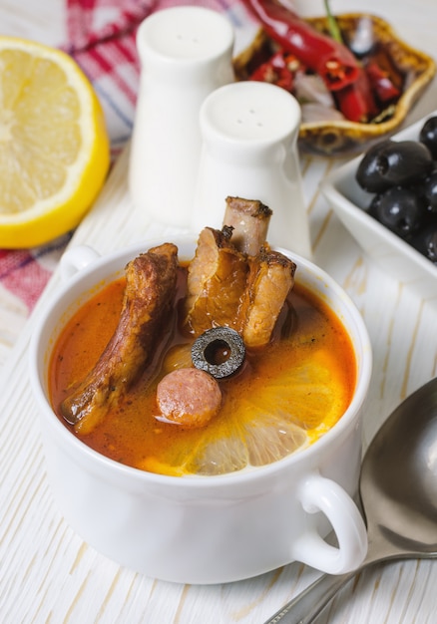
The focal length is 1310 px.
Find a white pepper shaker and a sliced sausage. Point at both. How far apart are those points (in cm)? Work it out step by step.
White pepper shaker: at (175, 106), depth ≈ 47.5 cm
Sliced sausage: at (189, 397), depth ≈ 36.4 cm
Gap in the image plane ≈ 9.9 cm
Depth gap = 47.5 - 36.4 = 11.1 cm
Straight-line distance = √(gap in the image plane² + depth gap²) = √(9.9² + 11.1²) = 14.9 cm
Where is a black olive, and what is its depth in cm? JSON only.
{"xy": [393, 164], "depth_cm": 45.6}
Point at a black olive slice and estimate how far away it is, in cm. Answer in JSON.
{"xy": [218, 352], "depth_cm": 38.4}
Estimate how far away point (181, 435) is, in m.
0.363
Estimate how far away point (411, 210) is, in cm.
45.5
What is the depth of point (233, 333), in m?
0.383
